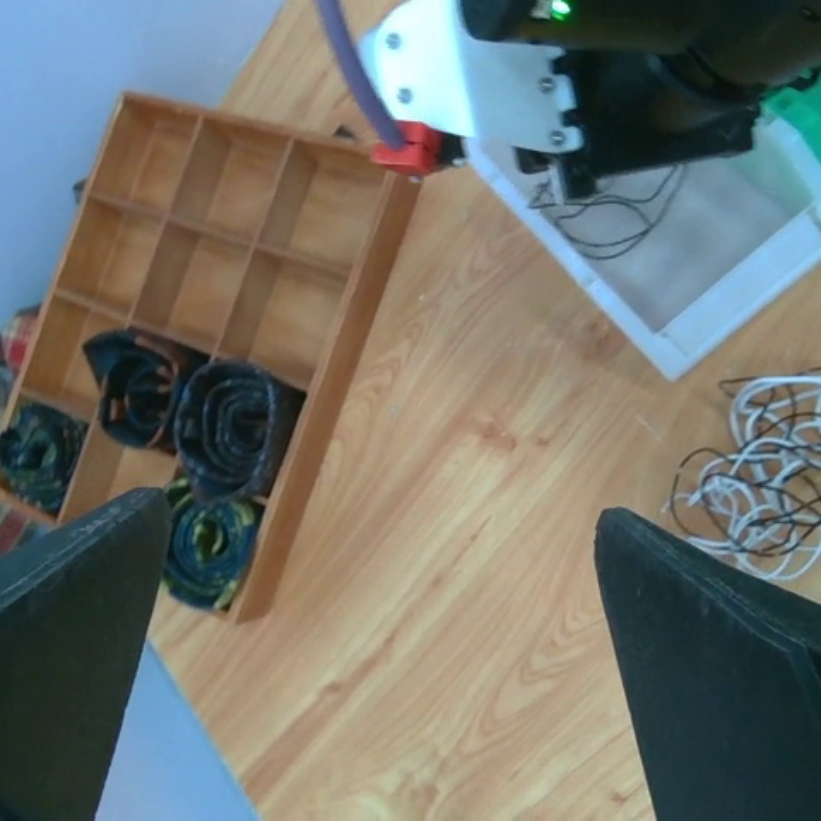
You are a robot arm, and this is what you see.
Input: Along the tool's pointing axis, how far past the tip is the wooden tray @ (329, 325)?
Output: 0.327 m more.
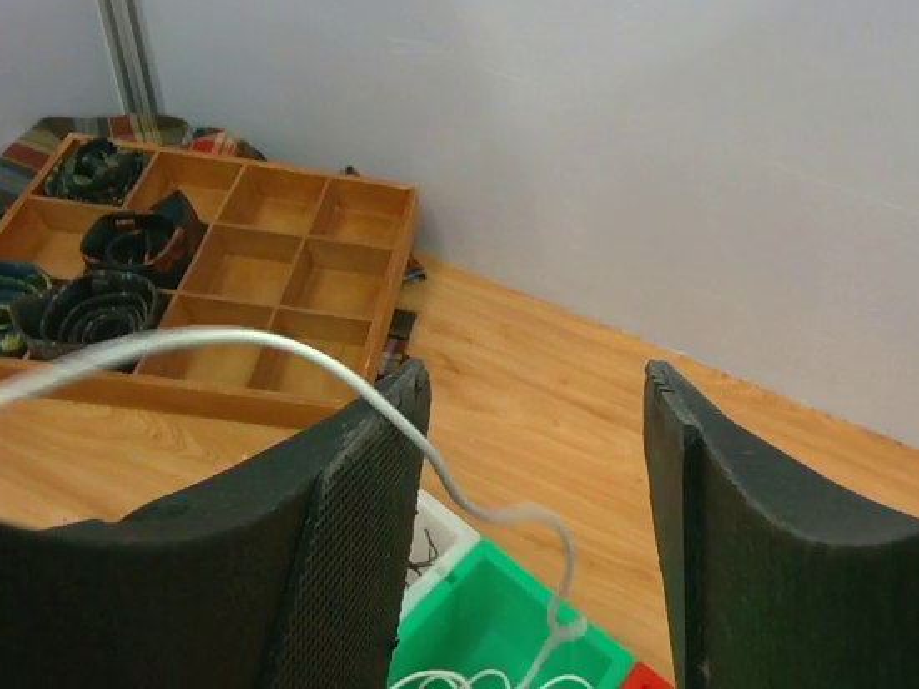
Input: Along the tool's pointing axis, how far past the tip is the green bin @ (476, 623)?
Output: 0.052 m more.
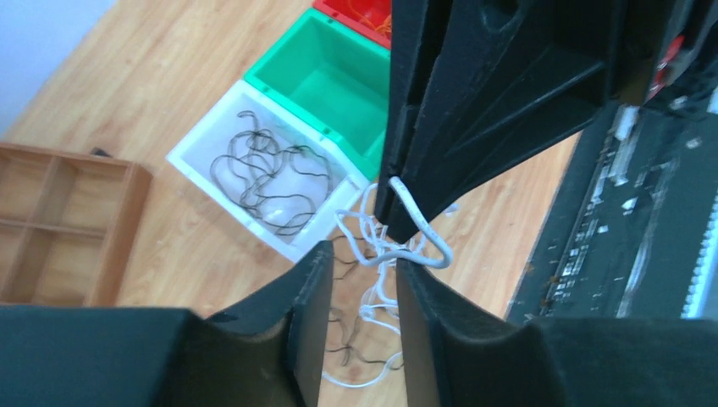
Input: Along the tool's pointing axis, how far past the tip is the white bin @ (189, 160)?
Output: 0.210 m more.
